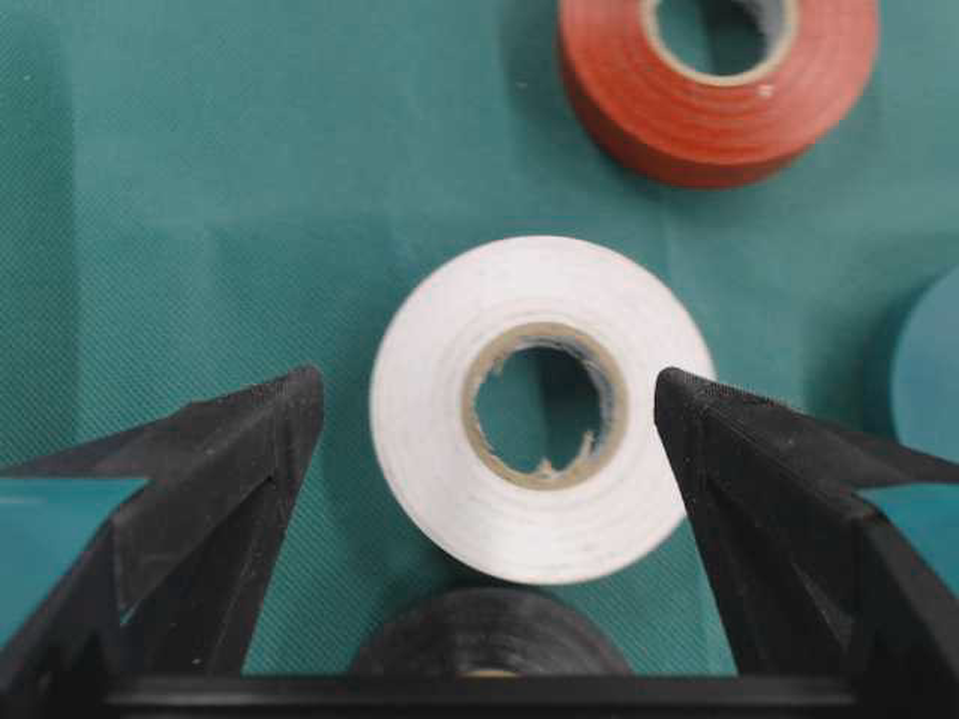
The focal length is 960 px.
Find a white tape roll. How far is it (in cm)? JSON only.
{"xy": [451, 448], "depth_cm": 20.6}
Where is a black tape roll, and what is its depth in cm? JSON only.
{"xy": [489, 637], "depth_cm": 20.2}
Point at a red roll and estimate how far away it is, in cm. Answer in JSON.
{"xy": [719, 75], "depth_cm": 23.9}
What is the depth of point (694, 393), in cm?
14.3
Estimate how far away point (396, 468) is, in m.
0.21
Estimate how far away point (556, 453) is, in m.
0.23
